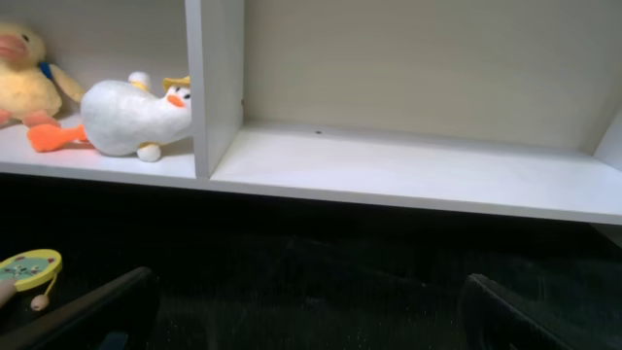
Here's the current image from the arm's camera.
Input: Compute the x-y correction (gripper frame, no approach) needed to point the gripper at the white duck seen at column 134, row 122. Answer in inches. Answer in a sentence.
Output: Aligning the claw with the white duck seen at column 134, row 122 in the gripper's frame takes 6.7 inches to the left and 0.9 inches down.
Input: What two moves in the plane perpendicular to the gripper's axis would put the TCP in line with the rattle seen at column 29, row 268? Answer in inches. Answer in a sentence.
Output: The in-plane displacement from the gripper axis to the rattle seen at column 29, row 268 amounts to 10.0 inches to the left and 5.2 inches down.
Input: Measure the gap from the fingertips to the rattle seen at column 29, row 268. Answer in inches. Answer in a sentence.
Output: The gap is 12.4 inches.
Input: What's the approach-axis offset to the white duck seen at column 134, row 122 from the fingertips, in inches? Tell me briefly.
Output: Around 8.5 inches forward.
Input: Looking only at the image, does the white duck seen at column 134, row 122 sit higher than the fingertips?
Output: Yes.
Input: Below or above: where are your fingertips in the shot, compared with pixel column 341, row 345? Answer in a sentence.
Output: The fingertips appear above pixel column 341, row 345 in the shot.
